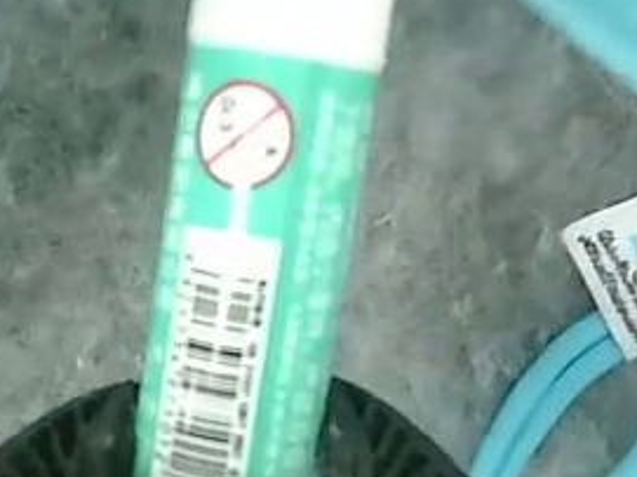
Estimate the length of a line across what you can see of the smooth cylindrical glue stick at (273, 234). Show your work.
Real span ≈ 2.2 cm
Opposite edges: (164, 218), (350, 246)
Span in the image = √((350 - 164)² + (246 - 218)²) = 188 px
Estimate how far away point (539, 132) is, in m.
0.204
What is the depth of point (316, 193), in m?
0.116
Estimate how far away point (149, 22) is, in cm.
19.6
